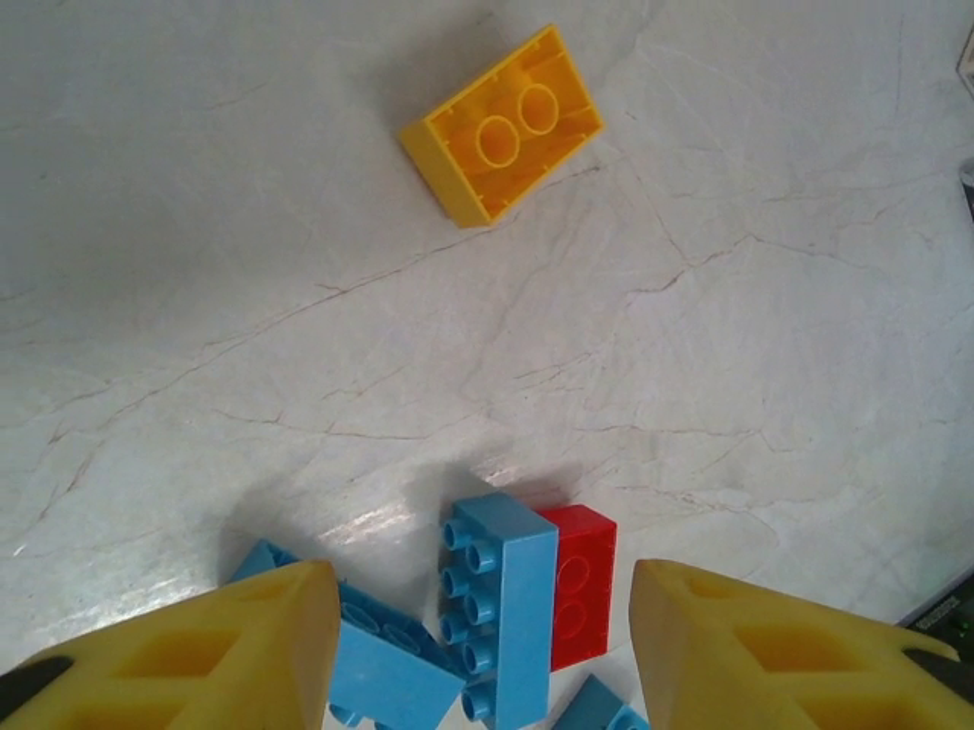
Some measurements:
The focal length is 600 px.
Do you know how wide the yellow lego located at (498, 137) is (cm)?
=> Something like 3.1 cm.
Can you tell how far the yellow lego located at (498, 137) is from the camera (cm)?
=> It's about 15.9 cm away.
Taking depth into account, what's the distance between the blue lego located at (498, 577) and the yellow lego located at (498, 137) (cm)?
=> Close to 12.1 cm.
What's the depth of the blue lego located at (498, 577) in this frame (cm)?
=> Roughly 16.8 cm.
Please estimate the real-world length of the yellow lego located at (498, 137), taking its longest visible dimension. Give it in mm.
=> It's 51 mm long.
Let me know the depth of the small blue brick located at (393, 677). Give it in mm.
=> I'd say 155 mm.
